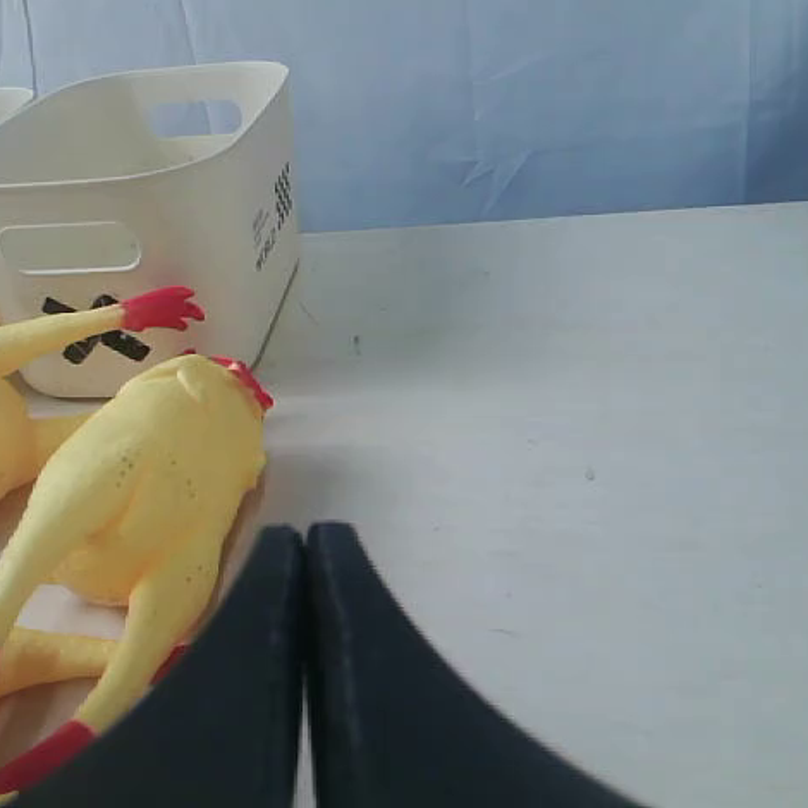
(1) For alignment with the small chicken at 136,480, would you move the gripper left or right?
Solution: left
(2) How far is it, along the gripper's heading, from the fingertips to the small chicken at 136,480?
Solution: 7.5 in
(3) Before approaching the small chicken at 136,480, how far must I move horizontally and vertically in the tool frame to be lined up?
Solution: left: 2.5 in, down: 3.4 in
